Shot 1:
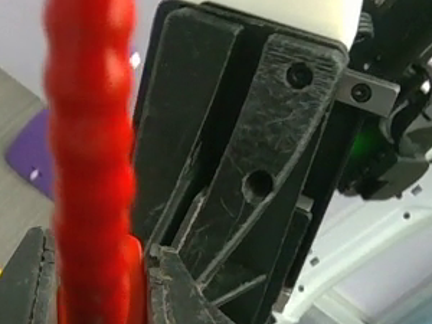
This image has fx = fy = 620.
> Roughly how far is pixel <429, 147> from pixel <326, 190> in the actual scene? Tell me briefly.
roughly 150 mm
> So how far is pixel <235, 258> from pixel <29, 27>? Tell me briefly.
~750 mm
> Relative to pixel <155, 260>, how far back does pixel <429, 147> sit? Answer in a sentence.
Depth difference is 222 mm.
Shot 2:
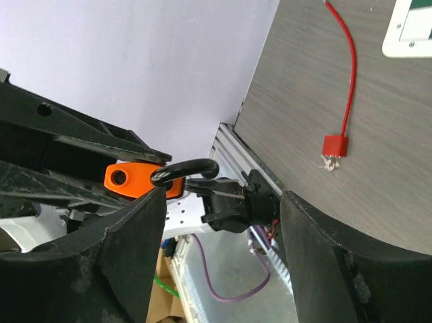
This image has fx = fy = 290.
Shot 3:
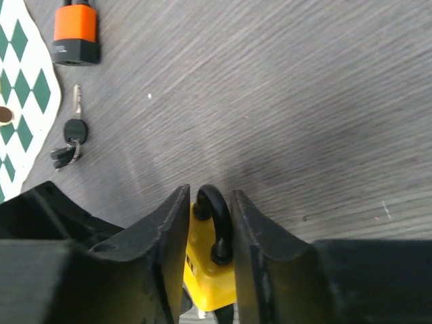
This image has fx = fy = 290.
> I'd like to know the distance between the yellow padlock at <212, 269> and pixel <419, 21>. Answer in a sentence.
That's roughly 135 mm.
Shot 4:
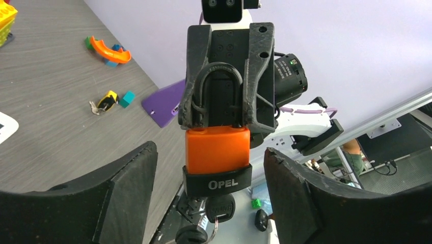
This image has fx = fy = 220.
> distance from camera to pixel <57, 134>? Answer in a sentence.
The camera is 454 mm from pixel <57, 134>.
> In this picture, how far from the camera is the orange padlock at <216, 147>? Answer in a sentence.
Its depth is about 135 mm.
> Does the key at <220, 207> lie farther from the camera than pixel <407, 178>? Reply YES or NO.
NO
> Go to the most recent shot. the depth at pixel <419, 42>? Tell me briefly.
Roughly 665 mm from the viewpoint.
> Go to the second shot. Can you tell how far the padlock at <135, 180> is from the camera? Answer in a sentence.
The padlock at <135, 180> sits about 167 mm away.
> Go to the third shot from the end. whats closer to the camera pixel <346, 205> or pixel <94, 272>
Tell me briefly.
Pixel <94, 272>.
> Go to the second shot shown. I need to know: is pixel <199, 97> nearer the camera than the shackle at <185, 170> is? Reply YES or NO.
NO
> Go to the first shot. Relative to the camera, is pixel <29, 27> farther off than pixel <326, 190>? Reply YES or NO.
YES
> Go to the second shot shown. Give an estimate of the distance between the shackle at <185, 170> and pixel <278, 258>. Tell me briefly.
447 mm
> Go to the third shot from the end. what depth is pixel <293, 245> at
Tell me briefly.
About 117 mm.
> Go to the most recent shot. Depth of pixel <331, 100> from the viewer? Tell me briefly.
Somewhere near 785 mm.
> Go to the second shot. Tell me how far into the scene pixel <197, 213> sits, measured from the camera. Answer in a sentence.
Pixel <197, 213> sits about 495 mm away.
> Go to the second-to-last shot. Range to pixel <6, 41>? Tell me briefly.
342 mm, roughly.
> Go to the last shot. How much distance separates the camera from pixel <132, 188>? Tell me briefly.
101 mm.
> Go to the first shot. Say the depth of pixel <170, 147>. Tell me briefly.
Depth: 183 mm.
